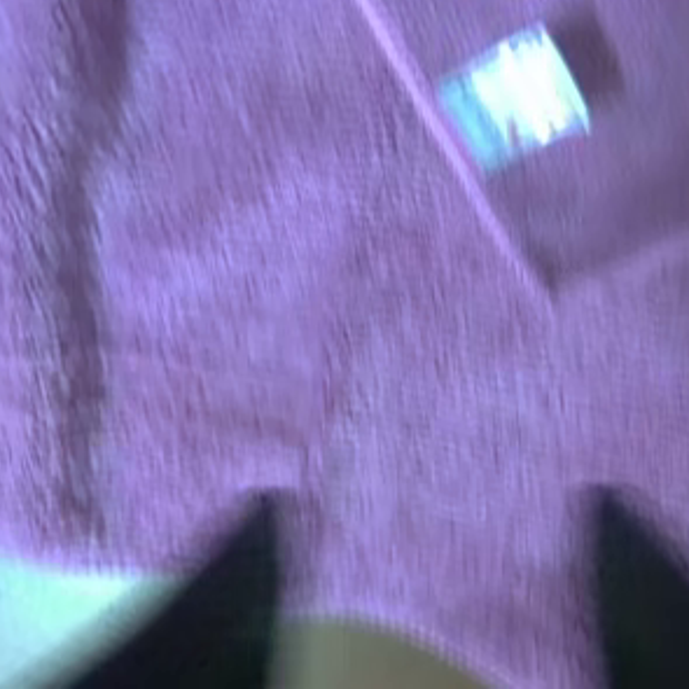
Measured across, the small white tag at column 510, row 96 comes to 1.1in.
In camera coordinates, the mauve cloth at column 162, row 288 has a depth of 7.5in.
